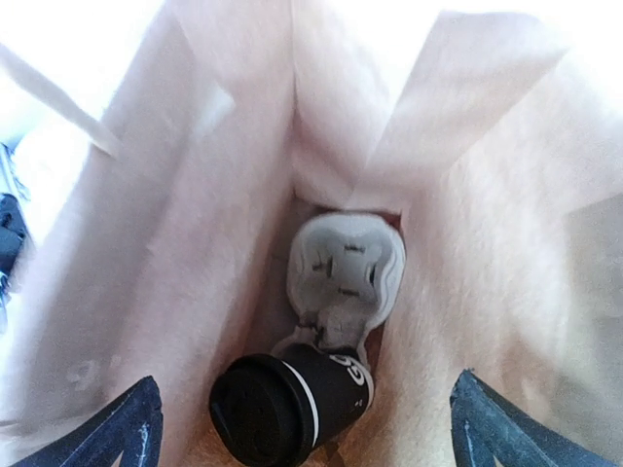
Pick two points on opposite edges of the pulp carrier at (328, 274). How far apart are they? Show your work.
Real size: about 10.4 cm
Opposite edges: (288, 261), (396, 297)
Size in pixels = sqrt((396 - 288)^2 + (297 - 261)^2) = 114 px
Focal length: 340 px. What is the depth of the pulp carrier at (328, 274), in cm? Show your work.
Distance = focal length * real size / size in pixels = 340 * 10.4 / 114 = 31.0 cm
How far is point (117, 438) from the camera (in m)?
0.065
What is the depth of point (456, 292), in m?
0.171
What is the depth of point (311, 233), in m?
0.307
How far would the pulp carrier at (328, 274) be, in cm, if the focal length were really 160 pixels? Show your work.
Distance = focal length * real size / size in pixels = 160 * 10.4 / 114 = 14.6 cm
